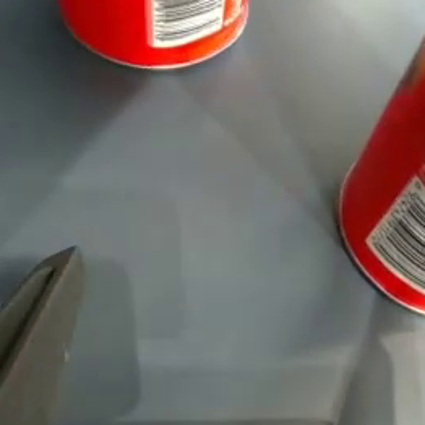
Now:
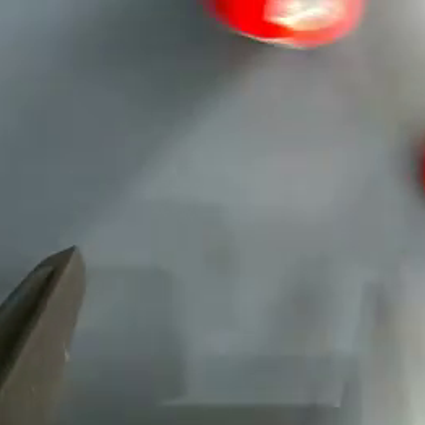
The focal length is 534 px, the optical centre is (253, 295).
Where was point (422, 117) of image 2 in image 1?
[337, 159]
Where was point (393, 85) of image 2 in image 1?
[299, 121]
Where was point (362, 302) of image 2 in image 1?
[293, 410]
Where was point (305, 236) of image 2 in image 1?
[215, 331]
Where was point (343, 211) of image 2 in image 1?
[257, 292]
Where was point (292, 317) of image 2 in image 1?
out of view
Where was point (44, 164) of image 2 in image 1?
out of view
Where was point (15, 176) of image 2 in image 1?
out of view
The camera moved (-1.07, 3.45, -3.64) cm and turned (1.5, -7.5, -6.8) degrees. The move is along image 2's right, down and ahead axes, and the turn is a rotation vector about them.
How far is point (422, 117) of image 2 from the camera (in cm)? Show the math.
In image 1: (337, 159)
Lens distortion: small
With the camera's turn undone = (337, 159) rotated by (-1.5, 7.5, 6.8) degrees = (425, 185)
Shift in y = 185 - 117 = 68 px
Pixels from centre = 185 - 295 = -110 px
Depth = (focal length * move down - pixels from centre * move ahead) / shift = (534 * 3.45 - (-110) * (-3.64)) / 68 = (1842.3 - 400.4) / 68 = 1441.9 / 68 = 21.2 cm
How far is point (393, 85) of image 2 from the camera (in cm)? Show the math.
In image 1: (299, 121)
Lens distortion: small
With the camera's turn undone = (299, 121) rotated by (-1.5, 7.5, 6.8) degrees = (390, 144)
Shift in y = 144 - 85 = 59 px
Pixels from centre = 144 - 295 = -151 px
Depth = (focal length * move down - pixels from centre * move ahead) / shift = (534 * 3.45 - (-151) * (-3.64)) / 59 = (1842.3 - 549.64) / 59 = 1292.66 / 59 = 21.9 cm
